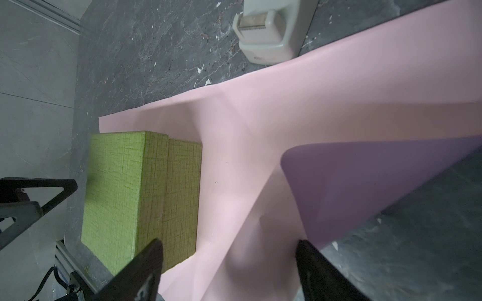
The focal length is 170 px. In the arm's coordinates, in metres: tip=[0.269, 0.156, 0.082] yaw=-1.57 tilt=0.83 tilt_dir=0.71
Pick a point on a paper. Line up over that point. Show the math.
Paper: at (389, 85)
Where the gripper would land: (274, 218)
Error right in the image ≈ 0.084 m
Error up in the image ≈ 0.092 m
Image right, in the arm's axes = (cos(yaw), sin(yaw)) = (cos(-1.57), sin(-1.57)) = (0.001, -1.000)
Image up, in the arm's axes = (-sin(yaw), cos(yaw)) = (1.000, 0.001)
Move = error right · image right + error up · image up = 0.084 · (0.001, -1.000) + 0.092 · (1.000, 0.001) = (0.092, -0.084) m
Goal = tip + move = (0.269, 0.156) + (0.092, -0.084) = (0.361, 0.072) m
Distance to move = √(0.092² + (-0.084)²) = 0.125 m
Lined up already (within 0.02 m)? 0.125 ≥ 0.02, so no
